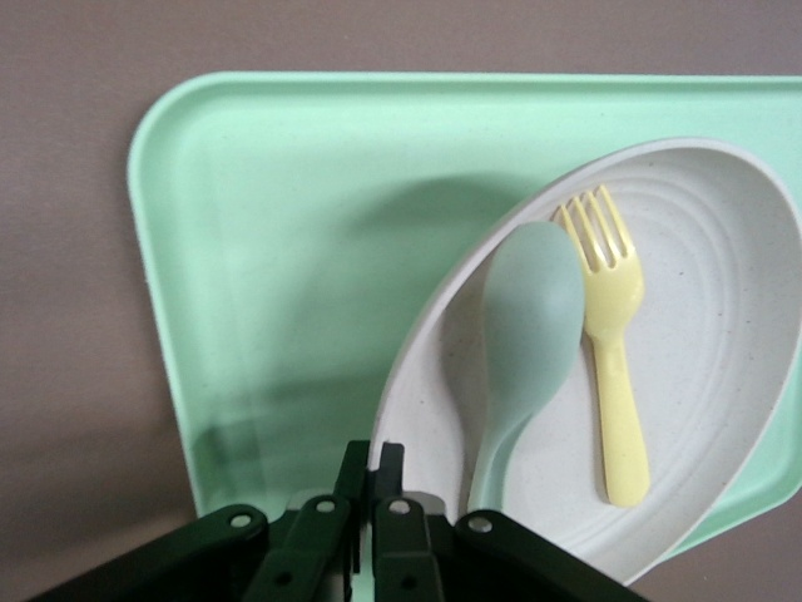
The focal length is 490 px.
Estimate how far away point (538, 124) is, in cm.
20.4
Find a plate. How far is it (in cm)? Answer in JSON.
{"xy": [708, 213], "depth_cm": 18.0}
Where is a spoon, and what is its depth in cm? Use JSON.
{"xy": [533, 301], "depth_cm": 14.9}
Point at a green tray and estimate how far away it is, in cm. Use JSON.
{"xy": [307, 203], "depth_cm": 17.3}
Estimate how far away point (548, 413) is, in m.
0.20
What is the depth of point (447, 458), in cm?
17.6
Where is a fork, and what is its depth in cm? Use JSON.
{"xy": [603, 241], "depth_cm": 16.8}
